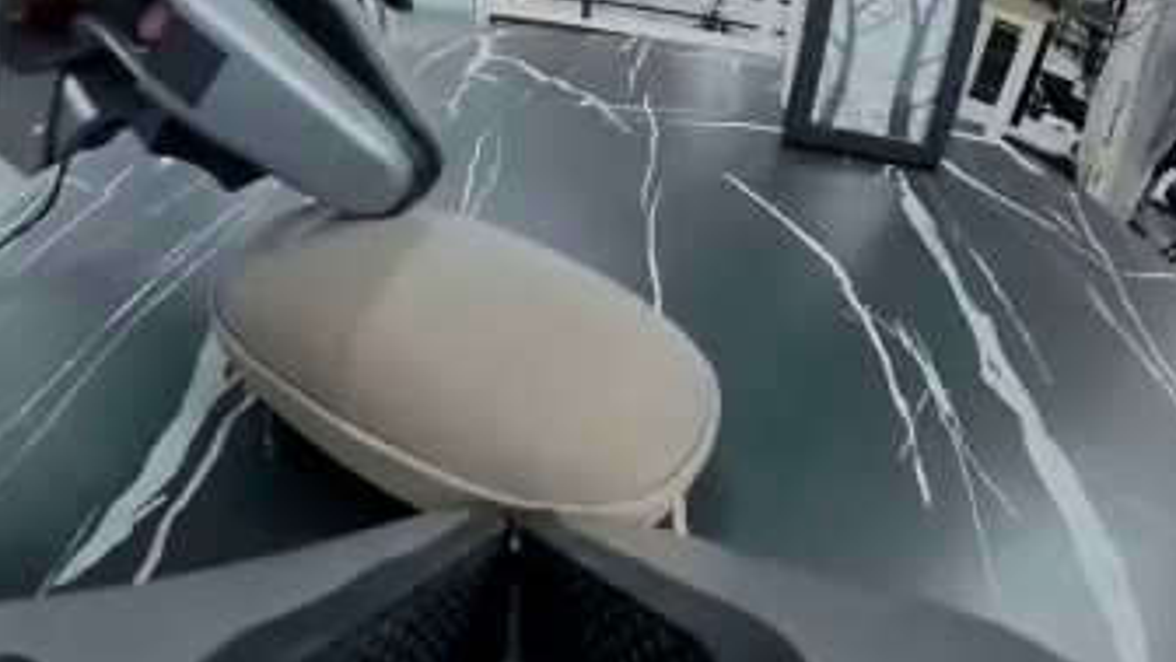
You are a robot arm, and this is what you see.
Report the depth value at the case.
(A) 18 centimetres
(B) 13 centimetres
B
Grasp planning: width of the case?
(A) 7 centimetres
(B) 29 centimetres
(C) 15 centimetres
A
